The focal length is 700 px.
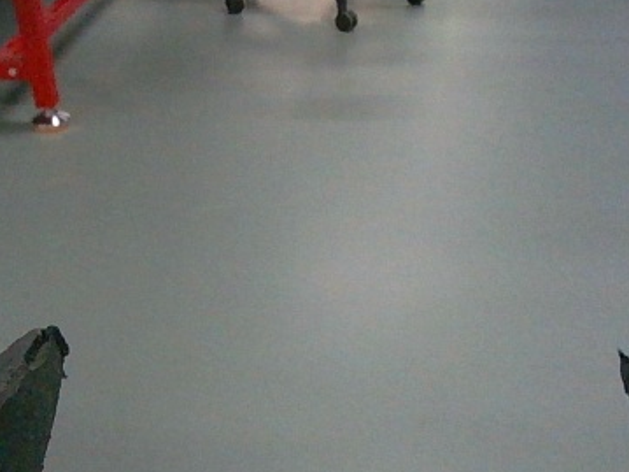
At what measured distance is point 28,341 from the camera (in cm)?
9.4

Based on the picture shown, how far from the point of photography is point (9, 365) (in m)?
0.089

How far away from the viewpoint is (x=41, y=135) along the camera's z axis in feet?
4.556

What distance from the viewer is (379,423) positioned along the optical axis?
0.832 m

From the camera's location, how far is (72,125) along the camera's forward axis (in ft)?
4.692
